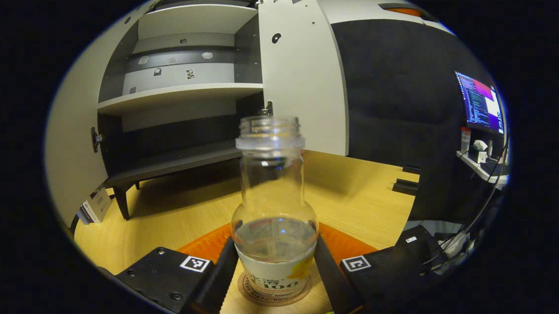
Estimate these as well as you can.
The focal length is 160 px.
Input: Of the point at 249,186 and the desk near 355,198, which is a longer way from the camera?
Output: That's the desk near 355,198.
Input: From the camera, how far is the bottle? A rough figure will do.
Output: Roughly 0.09 m.
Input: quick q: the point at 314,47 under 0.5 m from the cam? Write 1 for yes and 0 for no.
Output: 1
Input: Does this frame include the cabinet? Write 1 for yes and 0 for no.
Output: 1
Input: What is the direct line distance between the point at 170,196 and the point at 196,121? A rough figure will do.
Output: I get 0.32 m.
